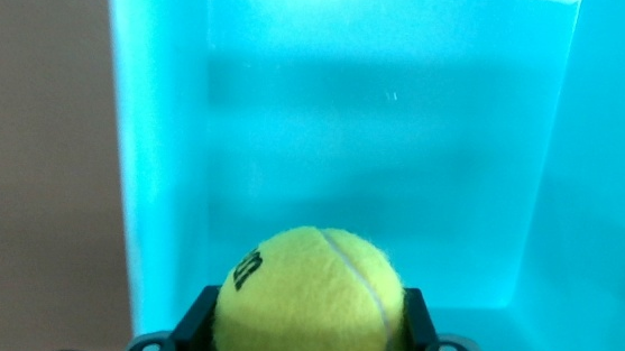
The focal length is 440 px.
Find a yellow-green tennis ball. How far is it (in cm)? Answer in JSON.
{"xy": [310, 311], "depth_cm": 13.3}
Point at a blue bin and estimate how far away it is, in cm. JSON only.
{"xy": [444, 70], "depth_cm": 26.6}
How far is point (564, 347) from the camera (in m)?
0.257
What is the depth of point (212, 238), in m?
0.280
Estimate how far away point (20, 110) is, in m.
0.249
